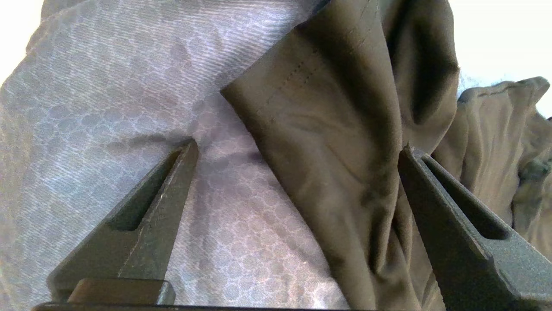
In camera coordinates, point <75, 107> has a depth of 110 mm.
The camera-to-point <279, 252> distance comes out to 143 mm.
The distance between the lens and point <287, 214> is 143 mm.
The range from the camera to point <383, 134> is 136 mm.
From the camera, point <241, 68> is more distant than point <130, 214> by 55 mm.
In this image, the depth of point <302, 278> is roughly 145 mm.
